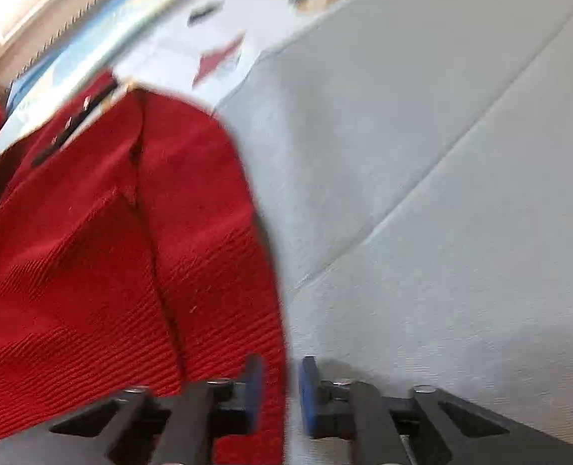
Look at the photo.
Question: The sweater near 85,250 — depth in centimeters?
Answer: Approx. 17.4 cm.

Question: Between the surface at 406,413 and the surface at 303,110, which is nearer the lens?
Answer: The surface at 406,413.

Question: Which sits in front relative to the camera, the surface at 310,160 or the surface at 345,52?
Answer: The surface at 310,160.

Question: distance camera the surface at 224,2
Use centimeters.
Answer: Approx. 32.2 cm.

